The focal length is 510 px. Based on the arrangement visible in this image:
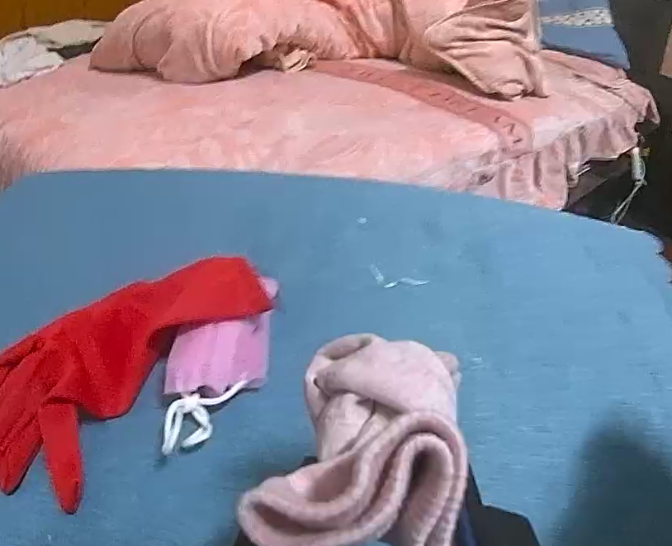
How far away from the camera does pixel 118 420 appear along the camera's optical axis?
20.1 cm

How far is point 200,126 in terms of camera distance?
66.0cm

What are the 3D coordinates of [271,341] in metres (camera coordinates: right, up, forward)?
(-0.032, -0.033, 0.247)

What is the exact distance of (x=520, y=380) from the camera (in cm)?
23.3

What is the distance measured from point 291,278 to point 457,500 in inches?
8.48

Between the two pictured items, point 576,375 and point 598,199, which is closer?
point 576,375

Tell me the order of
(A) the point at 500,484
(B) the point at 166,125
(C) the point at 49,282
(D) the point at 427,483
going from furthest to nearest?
(B) the point at 166,125
(C) the point at 49,282
(A) the point at 500,484
(D) the point at 427,483

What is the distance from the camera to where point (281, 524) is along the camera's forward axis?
0.260 ft

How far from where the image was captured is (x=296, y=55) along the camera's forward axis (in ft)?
3.316

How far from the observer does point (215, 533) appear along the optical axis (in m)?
0.161

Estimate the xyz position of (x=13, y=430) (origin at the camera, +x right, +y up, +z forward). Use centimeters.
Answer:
(-13.6, -5.8, 17.2)

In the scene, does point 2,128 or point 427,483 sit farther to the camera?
point 2,128

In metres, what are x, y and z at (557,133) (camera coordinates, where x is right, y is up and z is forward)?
(0.456, 0.309, 0.975)

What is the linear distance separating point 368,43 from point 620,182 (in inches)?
35.32

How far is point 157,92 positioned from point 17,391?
30.25 inches

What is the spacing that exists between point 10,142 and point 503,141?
840mm

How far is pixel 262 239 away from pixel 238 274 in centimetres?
8.0

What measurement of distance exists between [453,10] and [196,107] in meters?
0.631

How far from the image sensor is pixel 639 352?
0.842ft

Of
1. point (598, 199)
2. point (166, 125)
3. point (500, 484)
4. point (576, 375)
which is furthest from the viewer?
point (598, 199)

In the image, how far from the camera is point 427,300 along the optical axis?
283 millimetres

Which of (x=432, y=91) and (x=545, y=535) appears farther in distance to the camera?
(x=432, y=91)

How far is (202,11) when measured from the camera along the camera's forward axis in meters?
0.836
